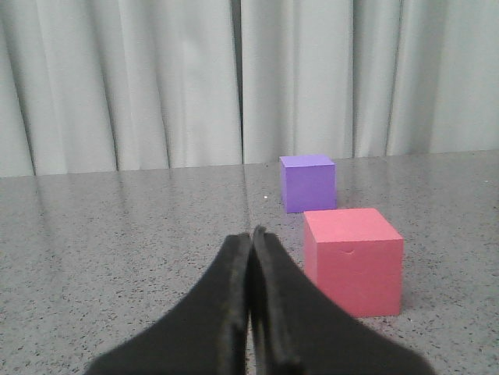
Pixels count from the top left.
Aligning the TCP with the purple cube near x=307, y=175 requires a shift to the right.
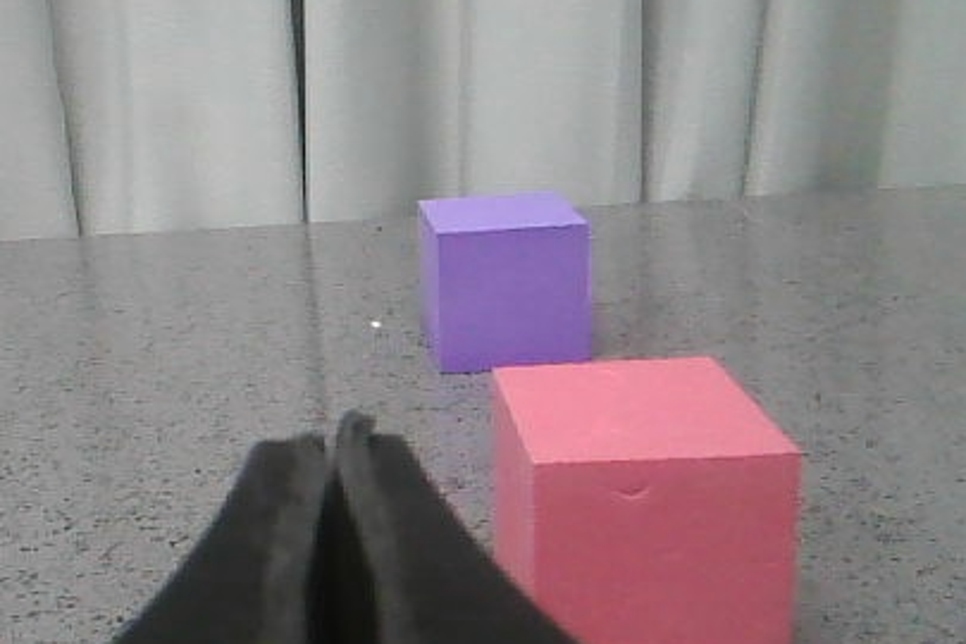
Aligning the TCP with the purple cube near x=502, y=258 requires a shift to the right.
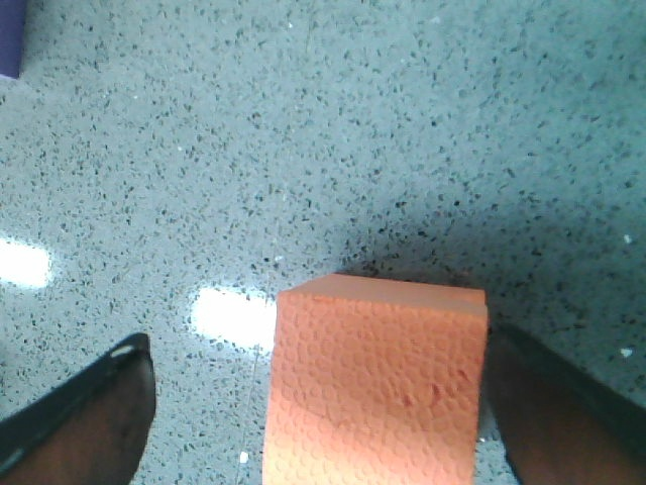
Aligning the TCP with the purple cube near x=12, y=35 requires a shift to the left.
